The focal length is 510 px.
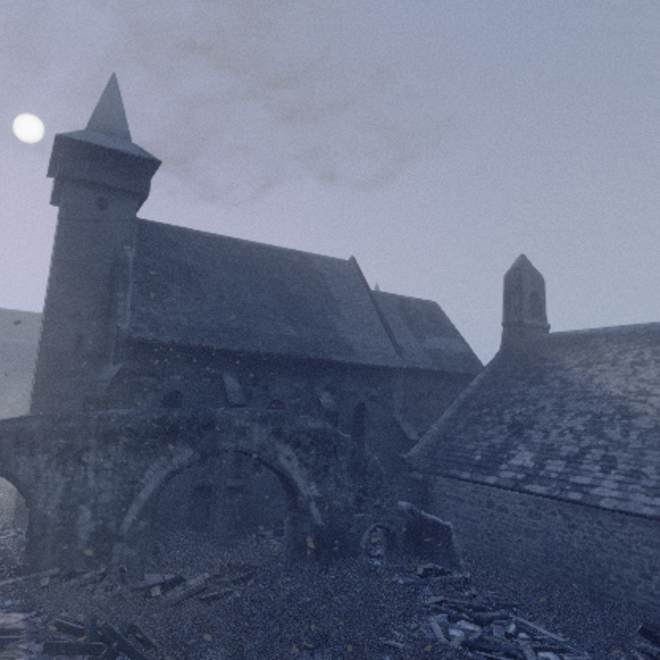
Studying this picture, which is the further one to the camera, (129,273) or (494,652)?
(129,273)

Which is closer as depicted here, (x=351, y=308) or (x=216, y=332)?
(x=216, y=332)

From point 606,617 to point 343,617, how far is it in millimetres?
7107

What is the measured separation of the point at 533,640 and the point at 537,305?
1680 centimetres

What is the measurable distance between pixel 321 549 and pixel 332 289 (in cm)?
1361

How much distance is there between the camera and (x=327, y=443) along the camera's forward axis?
17.0 m

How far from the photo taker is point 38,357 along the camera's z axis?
18545 millimetres

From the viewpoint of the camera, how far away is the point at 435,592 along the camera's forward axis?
15275 millimetres

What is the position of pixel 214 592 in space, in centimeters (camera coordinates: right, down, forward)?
(-294, 654, 1285)

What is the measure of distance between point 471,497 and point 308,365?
8051 millimetres

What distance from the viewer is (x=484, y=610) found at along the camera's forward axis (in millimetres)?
14326

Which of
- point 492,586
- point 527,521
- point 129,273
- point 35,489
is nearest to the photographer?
point 35,489

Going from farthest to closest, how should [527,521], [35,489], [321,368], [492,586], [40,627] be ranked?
1. [321,368]
2. [527,521]
3. [492,586]
4. [35,489]
5. [40,627]

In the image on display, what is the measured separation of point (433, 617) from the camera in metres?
13.7

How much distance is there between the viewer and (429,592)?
50.8 ft

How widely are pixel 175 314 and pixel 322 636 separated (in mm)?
12609

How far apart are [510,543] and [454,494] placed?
8.88 ft

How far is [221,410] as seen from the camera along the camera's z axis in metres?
15.6

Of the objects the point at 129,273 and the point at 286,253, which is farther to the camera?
the point at 286,253

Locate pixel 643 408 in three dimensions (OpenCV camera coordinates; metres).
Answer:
(10.09, 2.50, 17.97)

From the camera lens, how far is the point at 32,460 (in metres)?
12.9

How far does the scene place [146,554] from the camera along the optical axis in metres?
14.1

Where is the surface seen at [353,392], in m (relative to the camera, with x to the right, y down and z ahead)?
(0.92, 2.79, 23.36)
